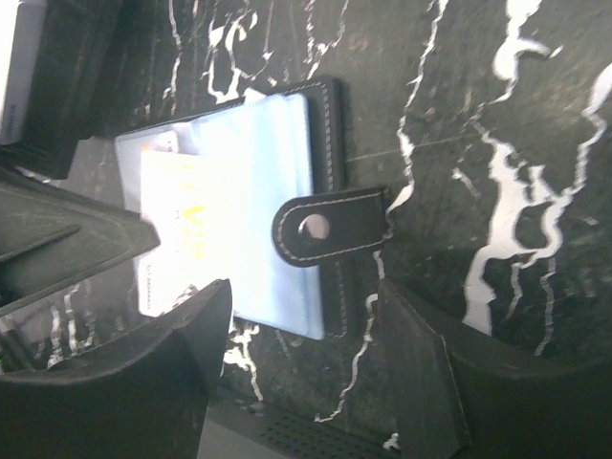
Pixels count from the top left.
Compare the depth of the spot at (342, 221) and the spot at (56, 207); which is closer to the camera?
The spot at (342, 221).
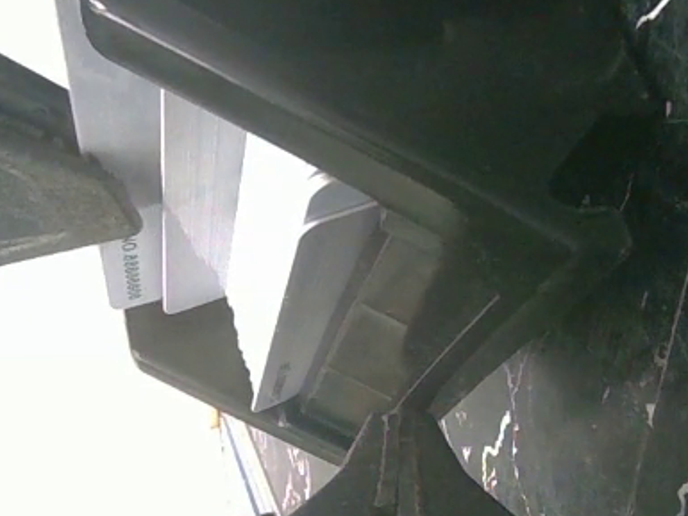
Compare the depth of the spot at (513, 100) and the spot at (247, 200); which is closer to the camera?
The spot at (513, 100).
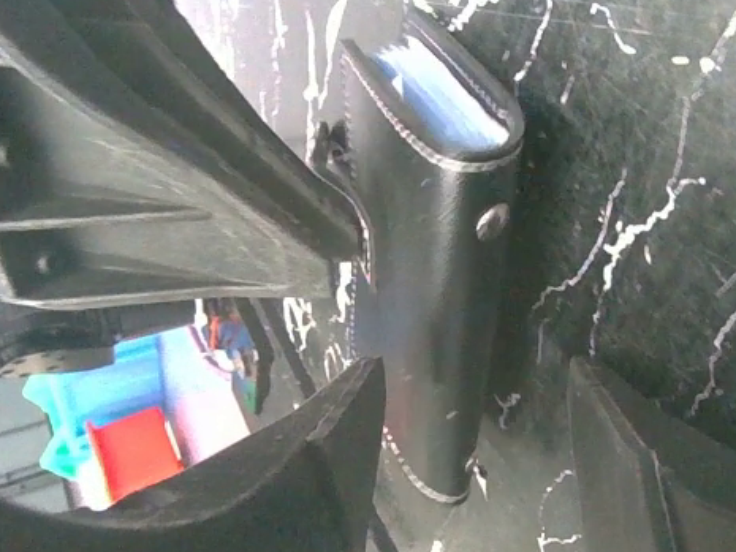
Compare the depth of the spot at (595, 187) and the spot at (673, 46); which is closer to the camera?
The spot at (673, 46).
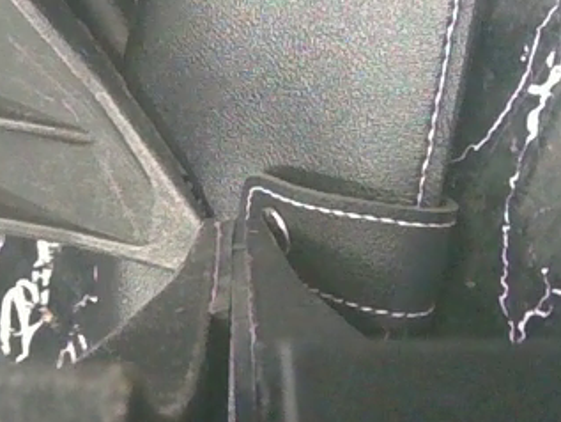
Compare the depth of the spot at (38, 281) and the spot at (310, 125); which is closer to the camera?
The spot at (310, 125).
